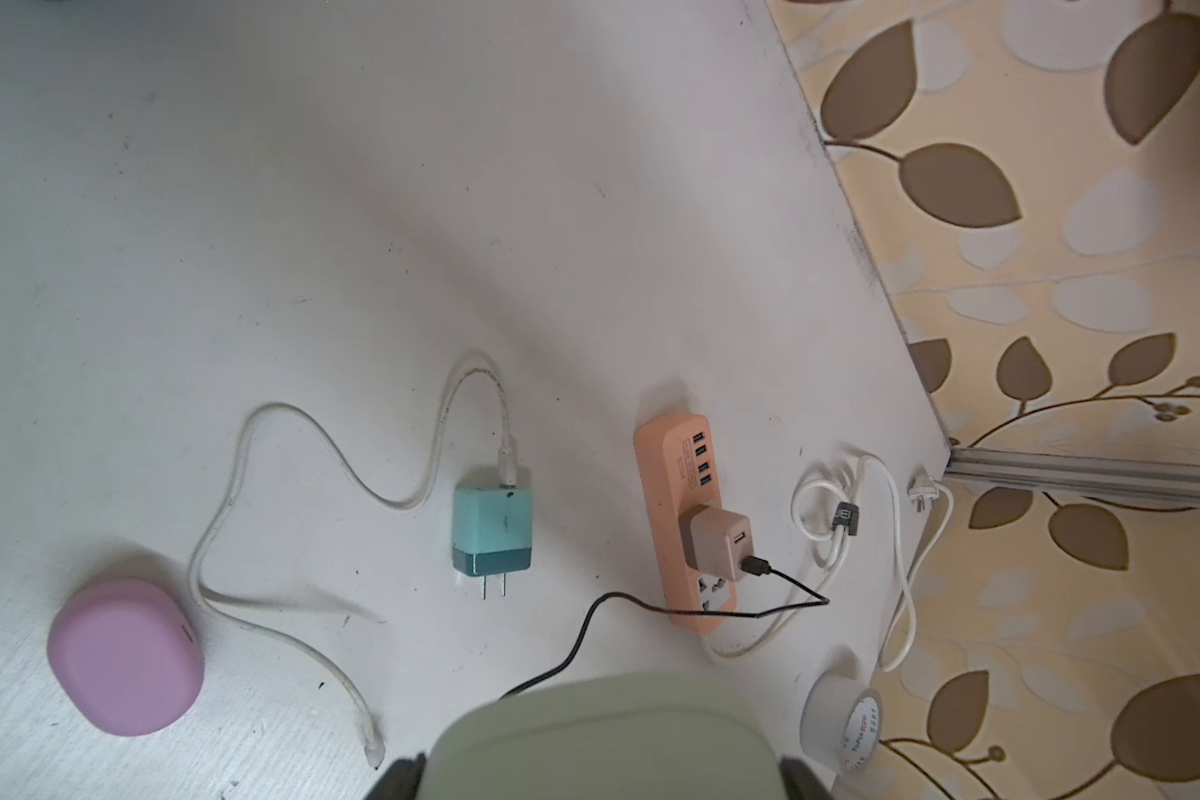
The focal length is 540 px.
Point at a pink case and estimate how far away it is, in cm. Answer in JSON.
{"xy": [126, 659], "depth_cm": 20.8}
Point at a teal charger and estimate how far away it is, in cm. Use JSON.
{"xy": [491, 511], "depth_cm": 29.6}
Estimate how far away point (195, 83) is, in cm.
22.0
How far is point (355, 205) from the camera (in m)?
0.261
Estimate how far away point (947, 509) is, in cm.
77.4
